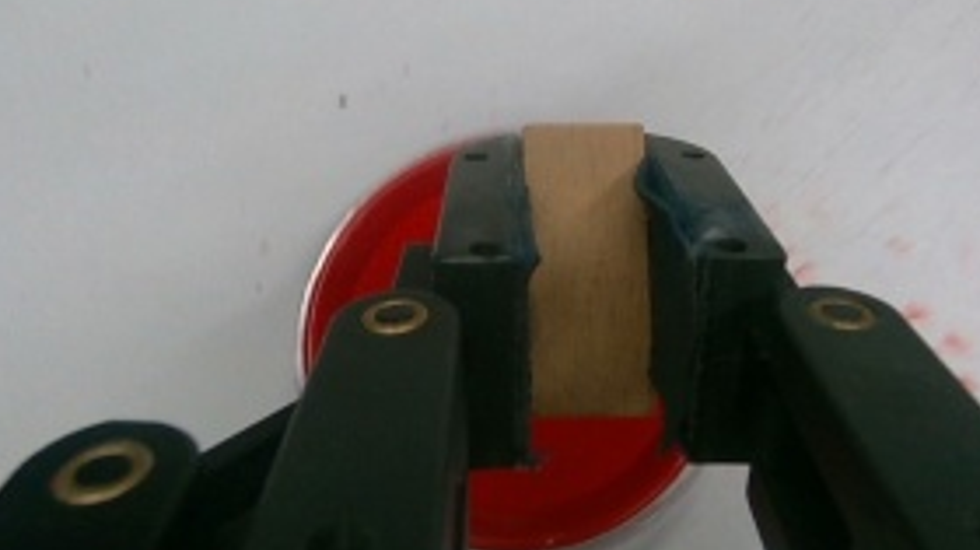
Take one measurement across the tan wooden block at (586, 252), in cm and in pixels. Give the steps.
True span ≈ 4.1 cm
Opposite edges: (580, 125), (595, 416)
Span in the image = sqrt((595 - 580)^2 + (416 - 125)^2) = 291 px
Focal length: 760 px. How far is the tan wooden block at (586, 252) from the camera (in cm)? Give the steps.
Distance from the camera = focal length * true span / span in the image = 760 * 4.1 / 291 = 10.7 cm
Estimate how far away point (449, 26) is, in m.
0.174
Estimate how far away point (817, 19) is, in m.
0.171
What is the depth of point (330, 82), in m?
0.170
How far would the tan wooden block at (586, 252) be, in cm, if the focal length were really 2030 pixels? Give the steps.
Distance from the camera = focal length * true span / span in the image = 2030 * 4.1 / 291 = 28.6 cm
